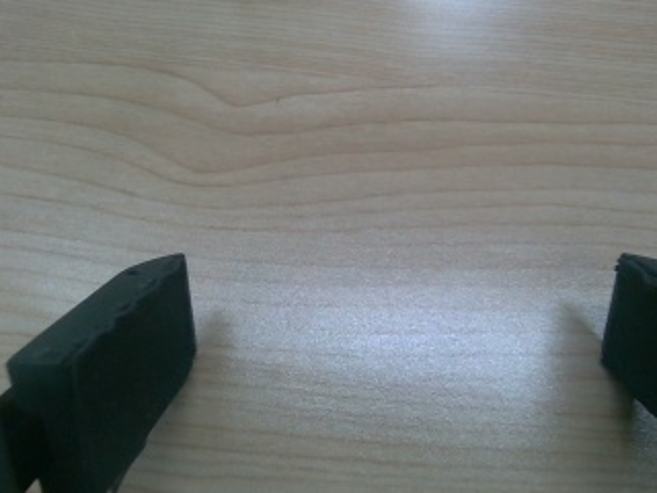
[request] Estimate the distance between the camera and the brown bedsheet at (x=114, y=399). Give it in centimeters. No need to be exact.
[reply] not in the image
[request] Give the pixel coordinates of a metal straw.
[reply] not found
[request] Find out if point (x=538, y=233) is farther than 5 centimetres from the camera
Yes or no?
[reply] yes
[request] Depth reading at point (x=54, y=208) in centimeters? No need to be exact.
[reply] 12 centimetres
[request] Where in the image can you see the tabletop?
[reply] (x=356, y=155)
